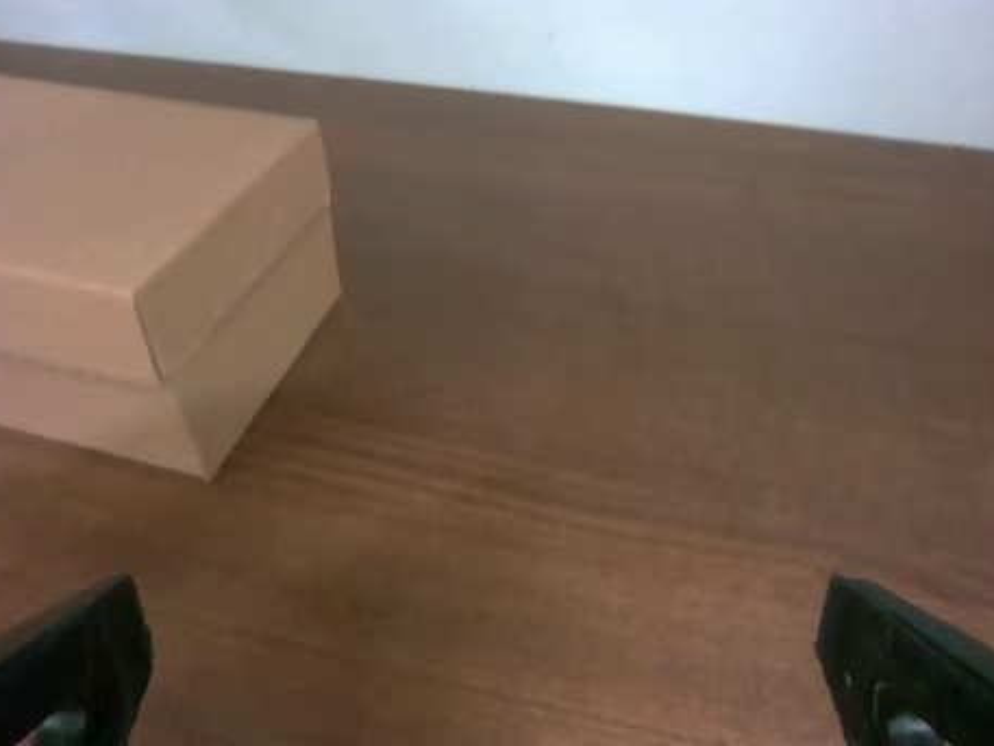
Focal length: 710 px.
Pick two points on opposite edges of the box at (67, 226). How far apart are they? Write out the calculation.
Actual size ≈ 16.0 cm
Opposite edges: (37, 433), (88, 89)
Size in pixels = √((88 - 37)² + (433 - 89)²) = 348 px
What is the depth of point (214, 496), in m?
0.288
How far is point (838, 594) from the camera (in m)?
0.092
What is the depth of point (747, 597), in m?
0.263
